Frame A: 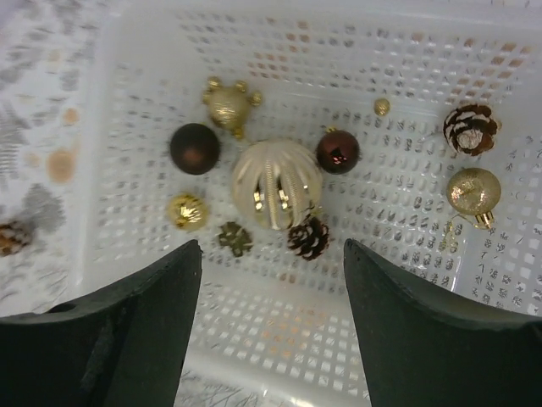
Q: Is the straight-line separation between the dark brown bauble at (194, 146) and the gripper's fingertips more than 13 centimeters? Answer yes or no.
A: yes
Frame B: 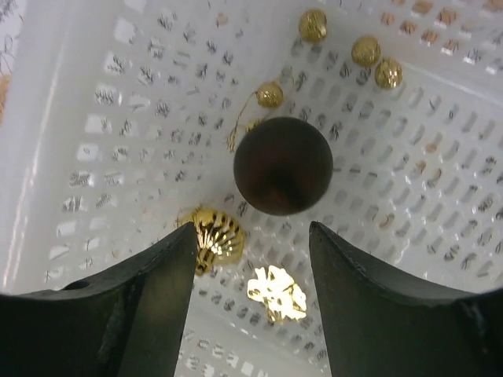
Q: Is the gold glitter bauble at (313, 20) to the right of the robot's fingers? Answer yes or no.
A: yes
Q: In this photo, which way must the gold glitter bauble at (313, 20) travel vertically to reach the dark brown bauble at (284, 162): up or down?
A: down
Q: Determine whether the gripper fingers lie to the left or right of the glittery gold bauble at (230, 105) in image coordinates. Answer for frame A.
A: right
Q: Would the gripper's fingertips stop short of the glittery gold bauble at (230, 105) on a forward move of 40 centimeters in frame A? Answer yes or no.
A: no
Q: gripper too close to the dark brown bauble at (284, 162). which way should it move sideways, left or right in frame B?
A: left
